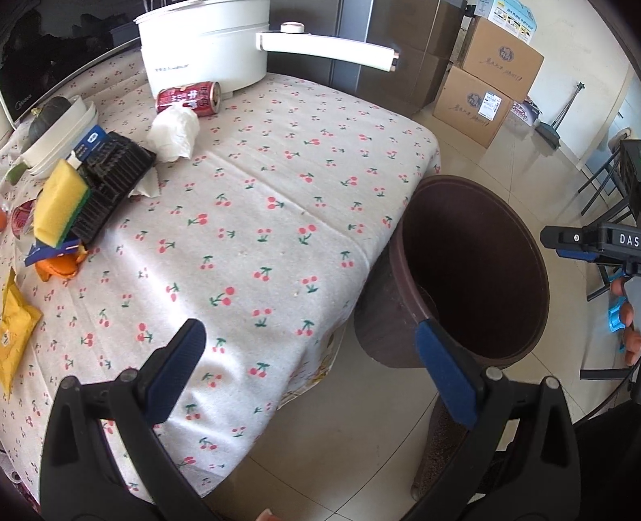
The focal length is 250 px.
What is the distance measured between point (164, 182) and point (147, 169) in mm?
32

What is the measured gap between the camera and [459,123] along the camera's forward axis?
91.1 cm

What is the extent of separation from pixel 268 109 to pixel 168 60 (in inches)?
6.99

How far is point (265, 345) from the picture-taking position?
0.146 meters

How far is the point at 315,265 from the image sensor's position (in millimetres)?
177

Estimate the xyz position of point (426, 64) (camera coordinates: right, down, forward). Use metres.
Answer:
(0.392, -0.692, 0.624)

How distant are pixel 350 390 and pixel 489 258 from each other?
0.345 metres

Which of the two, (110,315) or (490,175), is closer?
(110,315)

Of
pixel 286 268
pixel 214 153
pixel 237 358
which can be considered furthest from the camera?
pixel 214 153

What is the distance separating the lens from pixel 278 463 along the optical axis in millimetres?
342

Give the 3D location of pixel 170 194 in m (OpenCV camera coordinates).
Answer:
(-0.143, -0.062, 0.201)

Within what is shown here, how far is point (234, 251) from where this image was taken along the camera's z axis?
6.96 inches

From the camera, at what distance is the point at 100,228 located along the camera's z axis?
0.516 feet

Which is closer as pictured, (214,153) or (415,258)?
(214,153)

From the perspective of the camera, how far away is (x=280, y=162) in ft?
0.767

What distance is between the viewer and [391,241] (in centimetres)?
23.9

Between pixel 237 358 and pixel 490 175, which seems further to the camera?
pixel 490 175

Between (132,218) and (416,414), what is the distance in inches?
22.16

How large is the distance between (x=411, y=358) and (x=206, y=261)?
306 millimetres

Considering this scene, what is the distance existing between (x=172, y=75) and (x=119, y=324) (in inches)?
13.26

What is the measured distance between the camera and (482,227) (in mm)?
342

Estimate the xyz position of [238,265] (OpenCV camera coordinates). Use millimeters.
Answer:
(-58, 4, 171)

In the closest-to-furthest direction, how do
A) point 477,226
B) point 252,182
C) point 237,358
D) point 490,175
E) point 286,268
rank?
point 237,358, point 286,268, point 252,182, point 477,226, point 490,175
